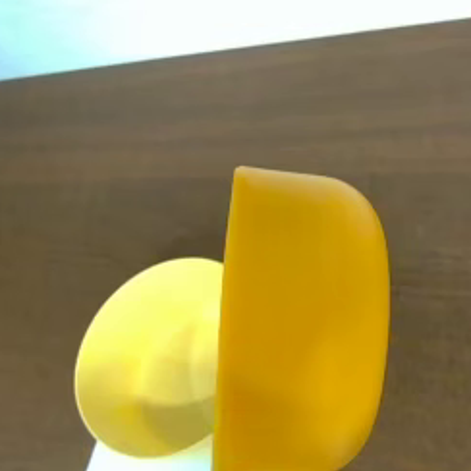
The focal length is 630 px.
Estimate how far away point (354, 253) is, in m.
0.105
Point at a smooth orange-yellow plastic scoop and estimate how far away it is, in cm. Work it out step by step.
Position in the image: (304, 286)
Edge pixels: (219, 344), (385, 355)
Apparent span = sqrt((385 - 219)^2 + (355 - 344)^2) = 166 px
Actual span ≈ 2.8 cm
Depth = focal length * actual span / apparent span = 630 * 2.8 / 166 = 10.6 cm
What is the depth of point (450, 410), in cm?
35.4
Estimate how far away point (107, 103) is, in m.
0.631
